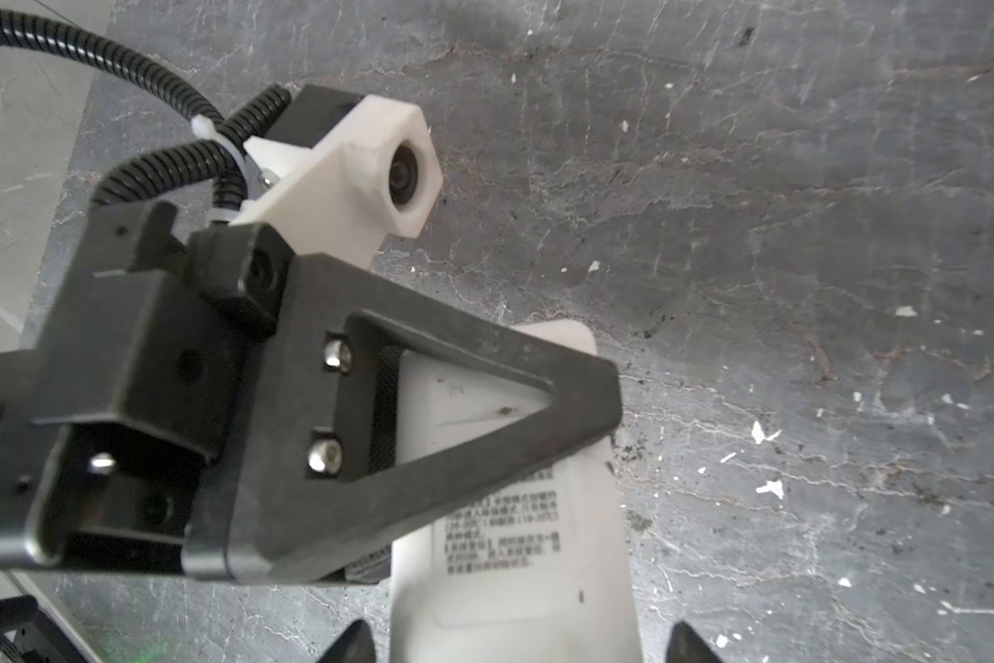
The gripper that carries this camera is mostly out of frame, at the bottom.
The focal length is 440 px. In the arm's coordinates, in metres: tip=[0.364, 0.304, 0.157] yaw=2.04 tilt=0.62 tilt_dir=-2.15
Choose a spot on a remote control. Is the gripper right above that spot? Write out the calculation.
Remote control: pixel (511, 540)
Where the gripper would land: (517, 642)
Offset right in the image: about -0.001 m
Offset up in the image: about 0.020 m
Image right, in the arm's axes = (cos(yaw), sin(yaw)) = (cos(2.04), sin(2.04)) = (-0.452, 0.892)
Image up, in the arm's axes = (-sin(yaw), cos(yaw)) = (-0.892, -0.452)
Move = offset right * image right + offset up * image up = -0.001 * (-0.452, 0.892) + 0.020 * (-0.892, -0.452) = (-0.017, -0.010) m
Target = tip + move = (0.364, 0.304) + (-0.017, -0.010) = (0.347, 0.294) m
Length of the move = sqrt((-0.017)^2 + (-0.010)^2) = 0.01972 m
Lined up (within 0.02 m)? 0.01972 < 0.02, so yes
